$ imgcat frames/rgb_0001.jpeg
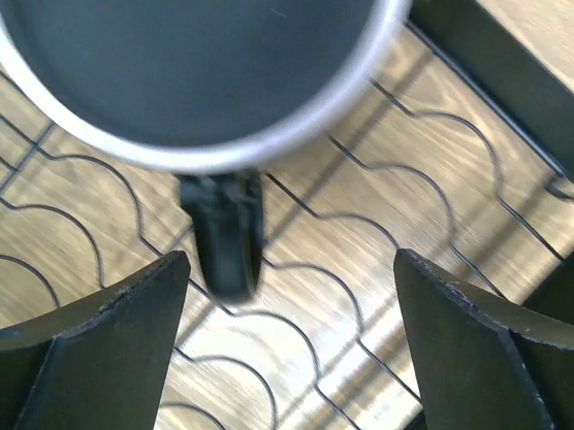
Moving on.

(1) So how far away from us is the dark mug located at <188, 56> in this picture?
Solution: ~9.4 centimeters
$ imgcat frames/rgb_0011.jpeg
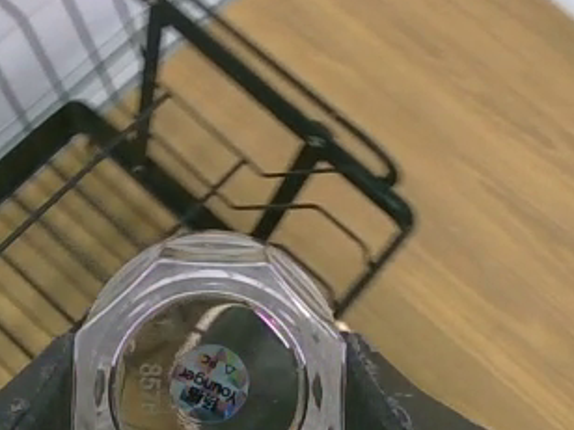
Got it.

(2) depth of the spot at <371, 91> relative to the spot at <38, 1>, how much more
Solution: ~12.7 centimeters
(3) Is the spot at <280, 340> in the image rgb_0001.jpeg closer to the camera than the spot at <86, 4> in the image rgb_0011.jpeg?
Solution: yes
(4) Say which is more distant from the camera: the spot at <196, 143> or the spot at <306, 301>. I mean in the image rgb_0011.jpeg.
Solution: the spot at <196, 143>
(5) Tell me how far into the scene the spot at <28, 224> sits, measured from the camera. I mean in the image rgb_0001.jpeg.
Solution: ~22.6 centimeters
